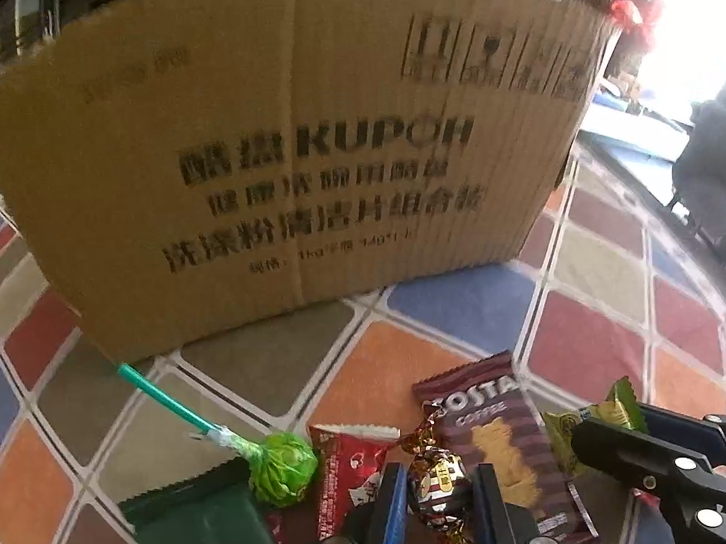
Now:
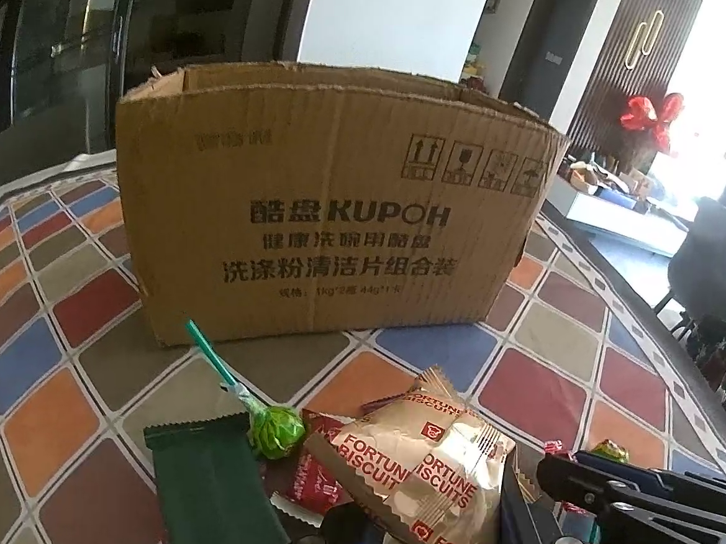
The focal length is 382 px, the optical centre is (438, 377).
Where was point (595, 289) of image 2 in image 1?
[626, 206]
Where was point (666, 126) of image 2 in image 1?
[651, 30]
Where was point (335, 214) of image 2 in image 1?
[308, 147]
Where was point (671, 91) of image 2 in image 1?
out of view
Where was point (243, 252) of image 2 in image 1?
[185, 227]
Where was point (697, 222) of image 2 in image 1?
[700, 126]
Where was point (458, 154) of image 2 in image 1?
[480, 43]
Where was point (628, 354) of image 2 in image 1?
[675, 284]
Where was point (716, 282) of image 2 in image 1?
[725, 187]
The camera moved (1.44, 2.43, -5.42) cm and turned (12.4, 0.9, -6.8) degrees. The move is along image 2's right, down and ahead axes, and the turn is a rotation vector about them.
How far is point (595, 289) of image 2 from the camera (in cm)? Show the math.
Same point in image 1: (626, 206)
Lens distortion: too large to triangulate
Estimated depth ≈ 38.0 cm
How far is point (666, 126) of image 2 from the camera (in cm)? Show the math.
Same point in image 1: (651, 30)
Lens distortion: too large to triangulate
Estimated depth ≈ 186.7 cm
